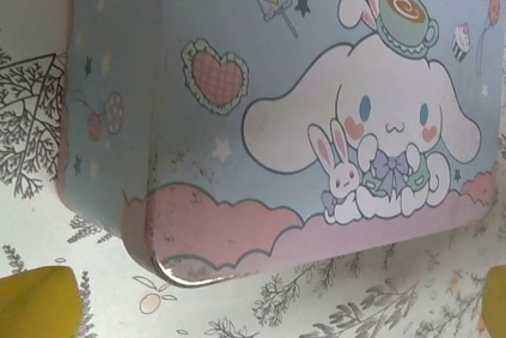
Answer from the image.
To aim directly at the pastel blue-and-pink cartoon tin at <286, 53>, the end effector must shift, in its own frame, up.
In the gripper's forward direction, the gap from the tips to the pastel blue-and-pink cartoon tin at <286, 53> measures 51 mm.
